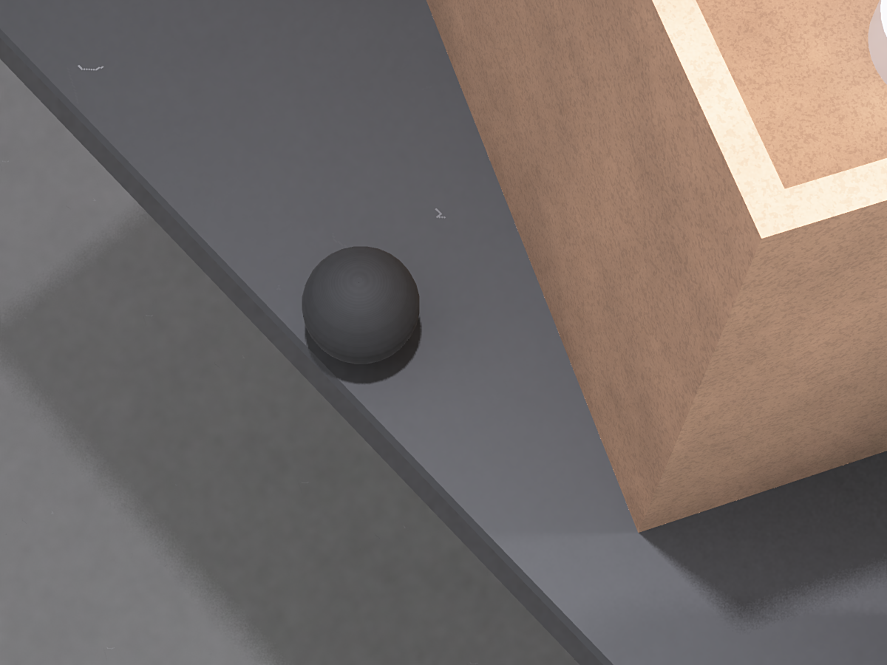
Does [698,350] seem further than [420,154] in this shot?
No

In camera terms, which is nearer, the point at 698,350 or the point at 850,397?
the point at 698,350

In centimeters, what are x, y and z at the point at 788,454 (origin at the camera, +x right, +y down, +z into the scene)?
(10.9, 3.9, 53.9)

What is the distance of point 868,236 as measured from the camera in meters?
0.385

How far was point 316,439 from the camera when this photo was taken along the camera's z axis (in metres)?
1.324

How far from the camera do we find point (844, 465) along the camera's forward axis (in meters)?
0.576

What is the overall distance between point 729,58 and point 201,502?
764mm

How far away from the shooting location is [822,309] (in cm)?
42.0

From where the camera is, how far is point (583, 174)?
495 mm

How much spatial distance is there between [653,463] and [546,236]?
0.092 metres

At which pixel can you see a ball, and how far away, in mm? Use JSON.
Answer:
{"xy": [361, 304], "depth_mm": 555}

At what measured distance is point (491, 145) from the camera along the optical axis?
0.611m

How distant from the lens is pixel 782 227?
0.365 m

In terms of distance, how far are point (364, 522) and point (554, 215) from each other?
0.779 m

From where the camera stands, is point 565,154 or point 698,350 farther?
point 565,154

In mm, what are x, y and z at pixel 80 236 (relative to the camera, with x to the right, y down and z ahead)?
(-296, -79, 1391)

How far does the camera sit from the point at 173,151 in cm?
62.0

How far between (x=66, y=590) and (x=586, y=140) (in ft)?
2.928
